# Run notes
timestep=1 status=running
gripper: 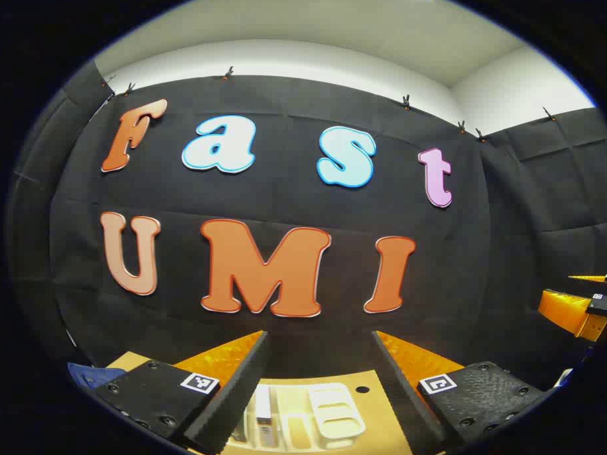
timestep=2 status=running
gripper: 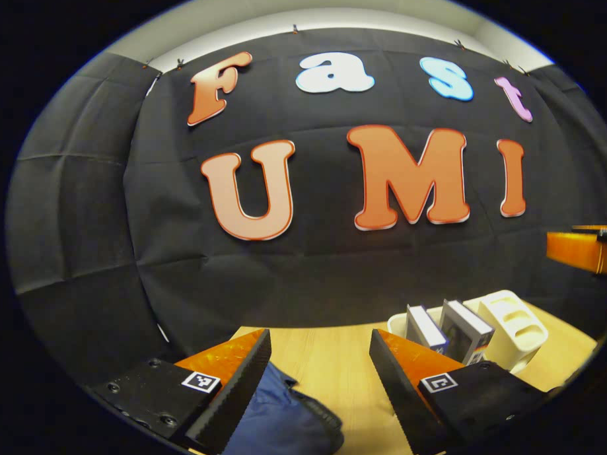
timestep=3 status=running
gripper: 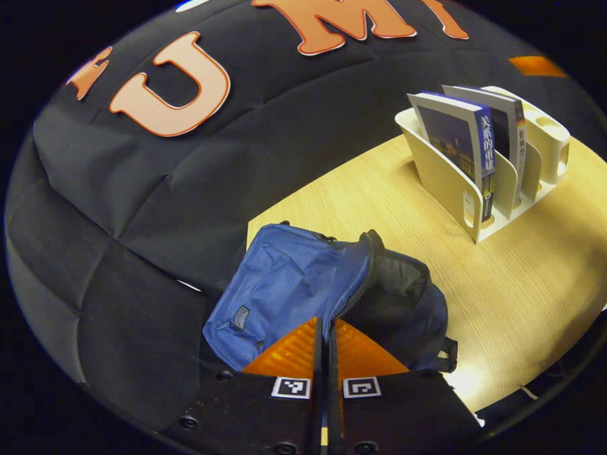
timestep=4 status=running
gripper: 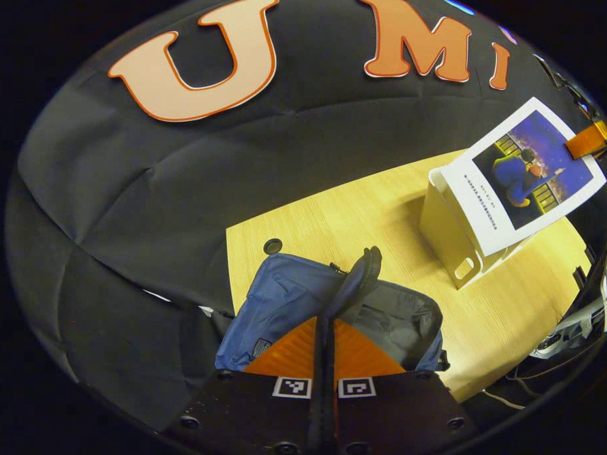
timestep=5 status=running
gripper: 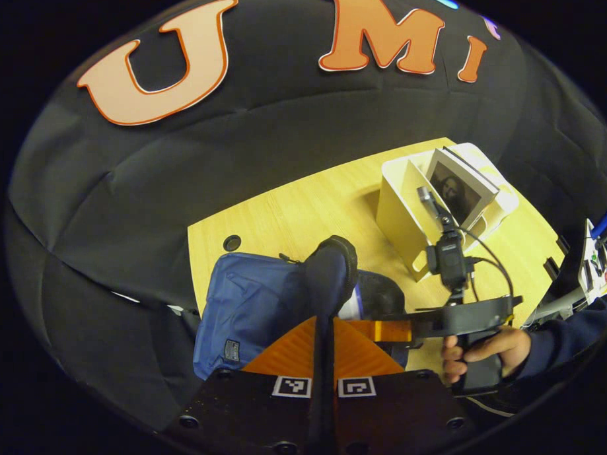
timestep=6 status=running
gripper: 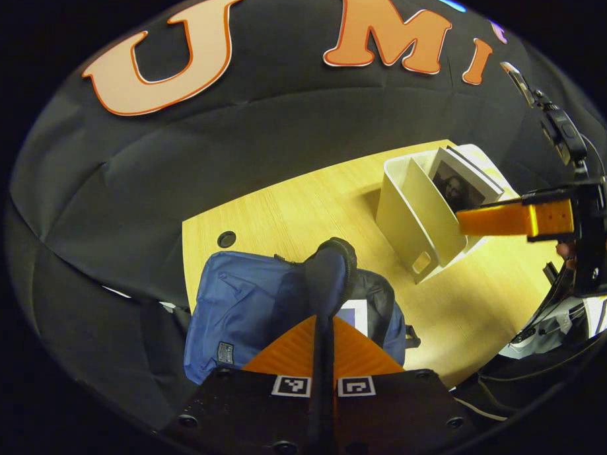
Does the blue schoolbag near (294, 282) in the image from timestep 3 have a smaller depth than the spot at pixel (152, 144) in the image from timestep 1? Yes.
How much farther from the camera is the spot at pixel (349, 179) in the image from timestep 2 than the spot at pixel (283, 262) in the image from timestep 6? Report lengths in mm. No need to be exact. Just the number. 145
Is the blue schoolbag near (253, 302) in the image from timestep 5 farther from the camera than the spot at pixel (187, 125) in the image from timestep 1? No.
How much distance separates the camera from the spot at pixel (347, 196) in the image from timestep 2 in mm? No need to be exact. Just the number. 573
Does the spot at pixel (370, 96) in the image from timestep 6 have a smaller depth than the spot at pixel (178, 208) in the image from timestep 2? Yes.
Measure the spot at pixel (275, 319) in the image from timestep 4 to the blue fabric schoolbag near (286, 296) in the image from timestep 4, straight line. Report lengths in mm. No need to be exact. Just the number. 58
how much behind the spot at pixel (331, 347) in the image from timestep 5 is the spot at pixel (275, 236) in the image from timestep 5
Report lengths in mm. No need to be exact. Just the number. 482
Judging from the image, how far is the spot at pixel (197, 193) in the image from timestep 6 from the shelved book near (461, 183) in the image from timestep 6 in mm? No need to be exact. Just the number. 665
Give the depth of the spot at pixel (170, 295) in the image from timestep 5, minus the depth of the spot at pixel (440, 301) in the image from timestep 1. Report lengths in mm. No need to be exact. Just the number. 96
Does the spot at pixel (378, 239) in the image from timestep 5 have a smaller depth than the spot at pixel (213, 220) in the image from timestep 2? Yes.
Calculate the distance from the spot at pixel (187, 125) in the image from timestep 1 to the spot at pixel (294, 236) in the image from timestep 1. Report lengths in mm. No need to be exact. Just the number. 589
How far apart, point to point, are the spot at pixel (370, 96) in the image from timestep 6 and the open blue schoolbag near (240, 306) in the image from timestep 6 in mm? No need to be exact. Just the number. 620
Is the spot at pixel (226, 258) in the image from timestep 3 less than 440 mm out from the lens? No.
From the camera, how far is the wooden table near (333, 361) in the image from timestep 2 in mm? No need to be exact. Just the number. 495
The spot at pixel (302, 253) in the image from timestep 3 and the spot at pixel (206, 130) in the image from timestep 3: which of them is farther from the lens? spot at pixel (206, 130) in the image from timestep 3
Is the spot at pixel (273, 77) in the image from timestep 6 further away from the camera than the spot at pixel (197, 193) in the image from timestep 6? No.
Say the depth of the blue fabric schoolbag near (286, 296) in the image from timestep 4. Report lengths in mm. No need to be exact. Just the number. 385
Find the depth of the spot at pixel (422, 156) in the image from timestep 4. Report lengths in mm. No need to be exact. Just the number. 645
